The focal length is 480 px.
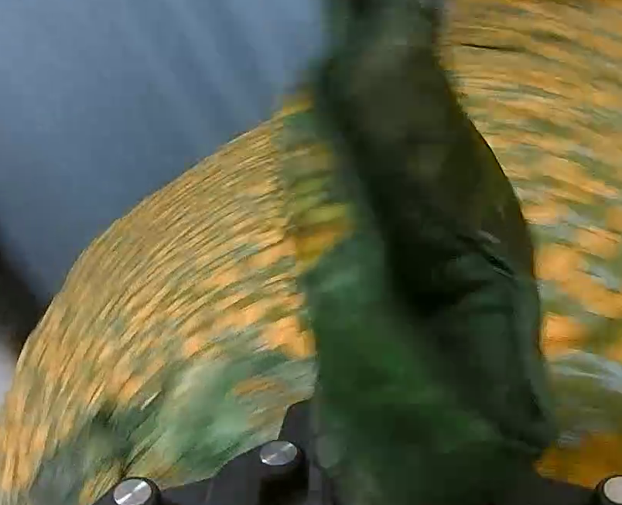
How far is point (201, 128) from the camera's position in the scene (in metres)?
2.291

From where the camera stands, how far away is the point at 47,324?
1114 millimetres

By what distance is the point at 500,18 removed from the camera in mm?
1038

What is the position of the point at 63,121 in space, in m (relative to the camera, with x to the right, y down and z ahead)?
(-1.310, -0.653, 2.173)

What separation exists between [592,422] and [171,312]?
2.288 feet

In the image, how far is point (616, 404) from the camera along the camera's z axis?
0.261 m

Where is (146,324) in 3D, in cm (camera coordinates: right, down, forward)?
(-30.1, 13.1, 82.4)

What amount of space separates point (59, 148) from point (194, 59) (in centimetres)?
85.2

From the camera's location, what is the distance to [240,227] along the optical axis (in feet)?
3.174

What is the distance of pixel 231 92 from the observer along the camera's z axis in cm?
223.7

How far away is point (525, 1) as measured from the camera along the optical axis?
941mm

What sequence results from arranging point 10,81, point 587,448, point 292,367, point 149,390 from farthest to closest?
point 10,81
point 149,390
point 292,367
point 587,448

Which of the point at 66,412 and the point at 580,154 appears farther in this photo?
the point at 66,412

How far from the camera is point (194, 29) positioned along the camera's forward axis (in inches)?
82.38

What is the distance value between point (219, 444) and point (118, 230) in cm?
132.5

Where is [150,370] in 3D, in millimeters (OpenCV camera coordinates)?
(-244, 177, 672)

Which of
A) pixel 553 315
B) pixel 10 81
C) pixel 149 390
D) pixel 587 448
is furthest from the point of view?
pixel 10 81

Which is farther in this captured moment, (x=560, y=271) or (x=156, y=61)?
(x=156, y=61)

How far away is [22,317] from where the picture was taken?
7.069 ft

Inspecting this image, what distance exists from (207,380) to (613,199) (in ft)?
1.584

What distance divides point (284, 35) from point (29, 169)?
1.533 metres

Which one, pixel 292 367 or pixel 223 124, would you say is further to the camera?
pixel 223 124

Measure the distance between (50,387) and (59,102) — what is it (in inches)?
71.83
